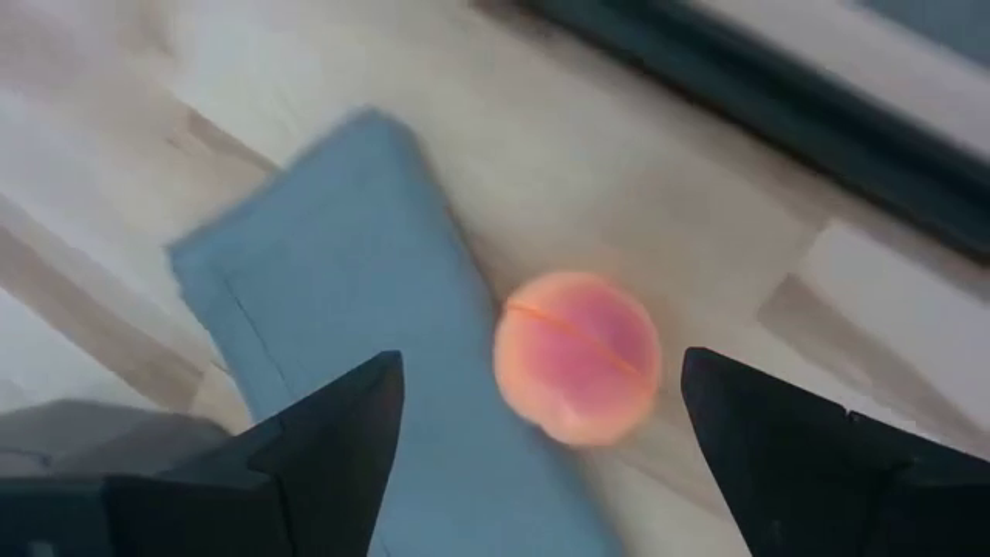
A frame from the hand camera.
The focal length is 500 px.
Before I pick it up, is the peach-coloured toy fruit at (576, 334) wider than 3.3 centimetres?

yes

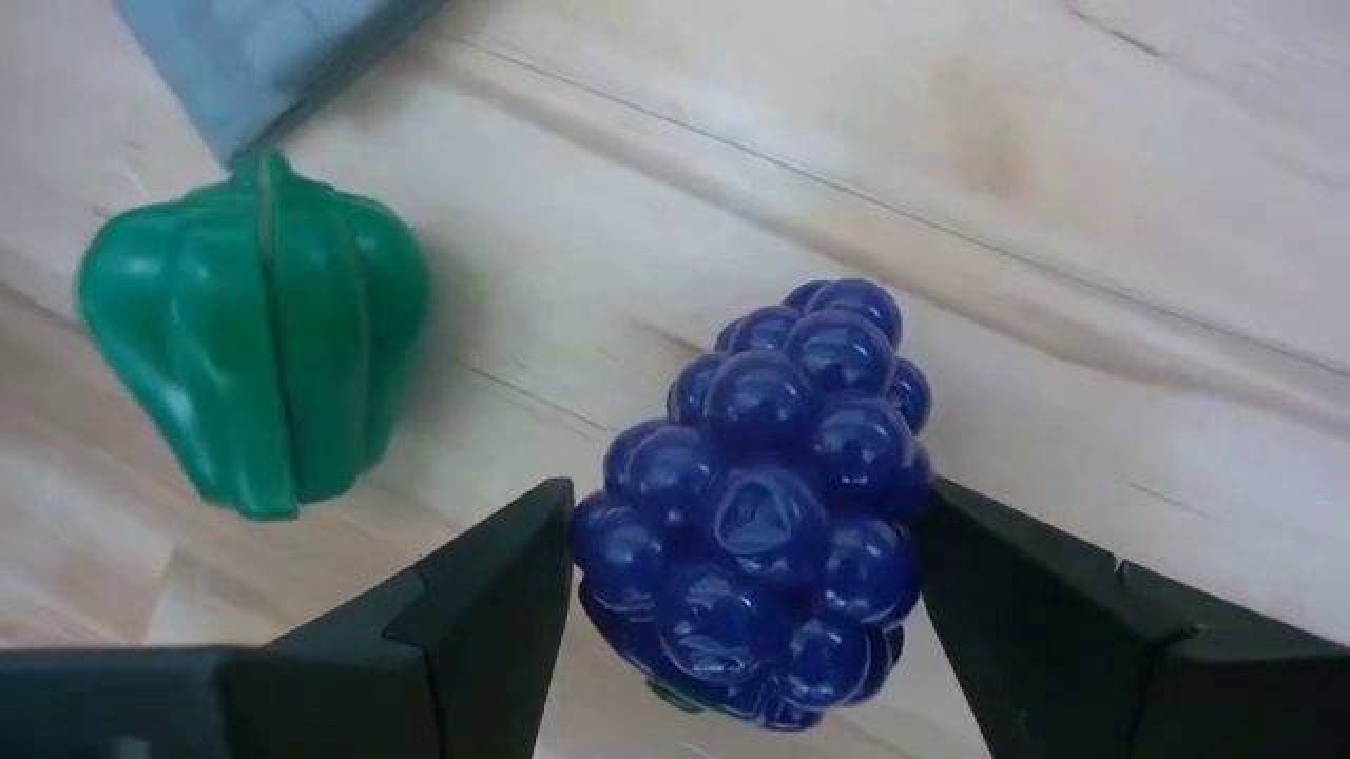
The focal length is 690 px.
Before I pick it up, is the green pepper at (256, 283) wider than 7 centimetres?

no

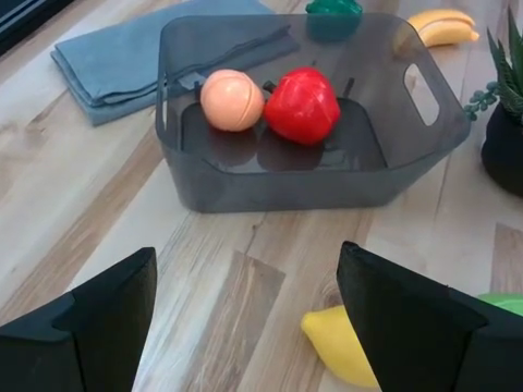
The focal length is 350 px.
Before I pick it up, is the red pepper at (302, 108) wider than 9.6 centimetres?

no

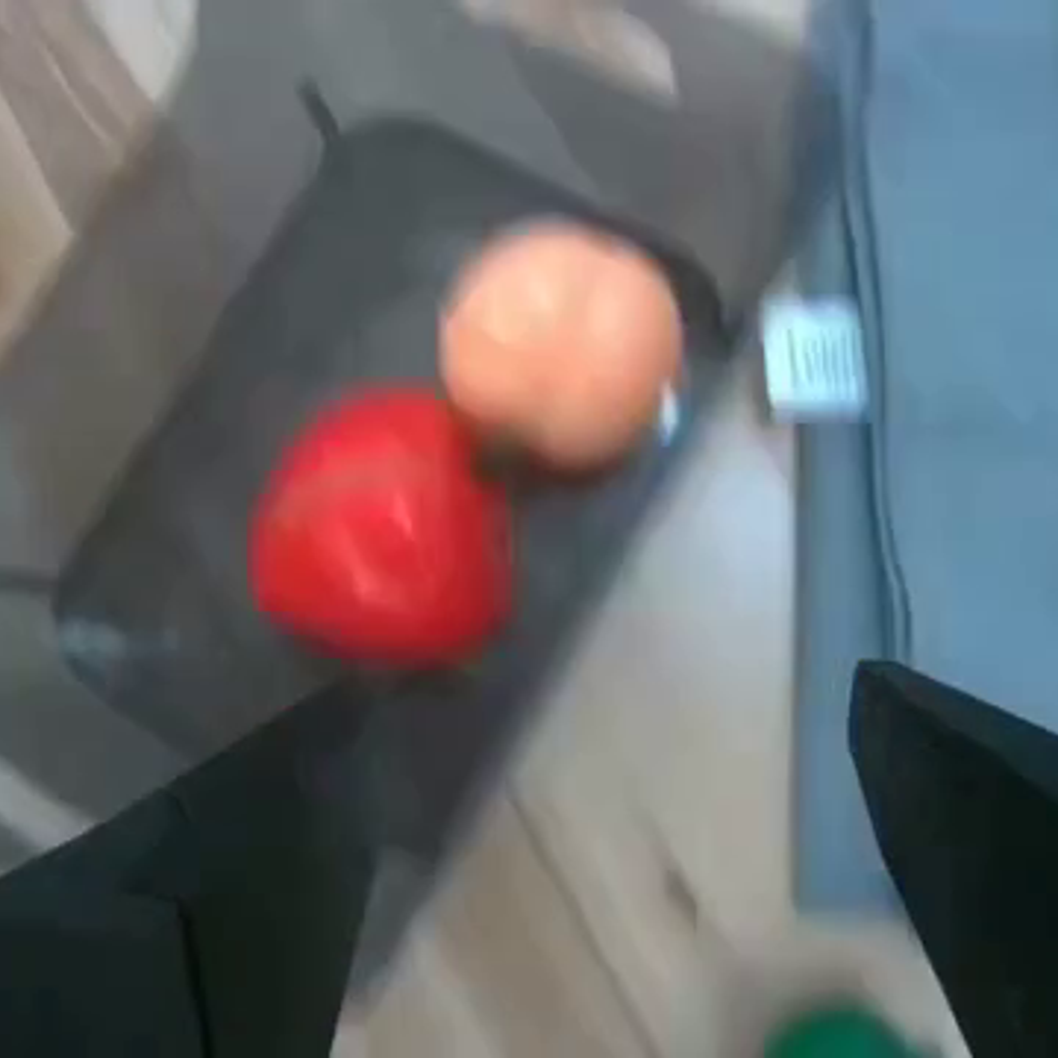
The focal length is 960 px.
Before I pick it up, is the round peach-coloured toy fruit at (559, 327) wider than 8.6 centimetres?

no

